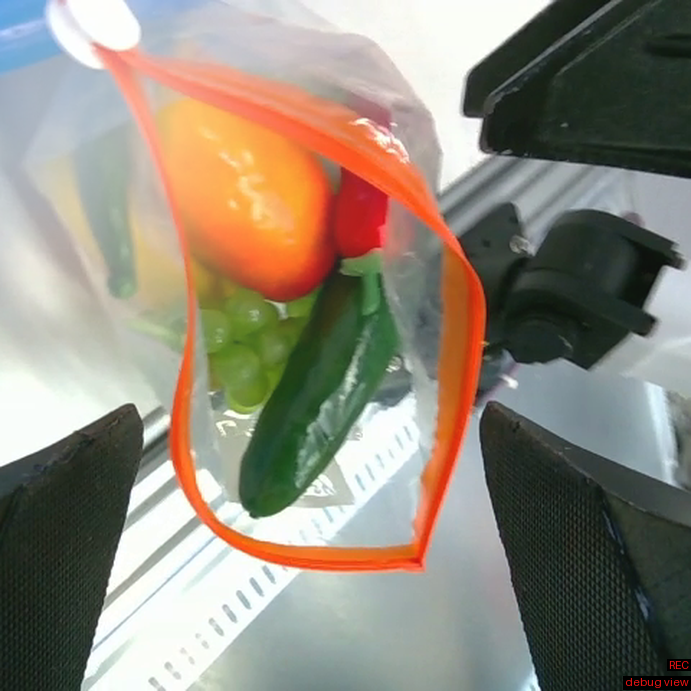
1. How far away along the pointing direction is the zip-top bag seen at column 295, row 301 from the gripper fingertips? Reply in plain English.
0.087 metres ahead.
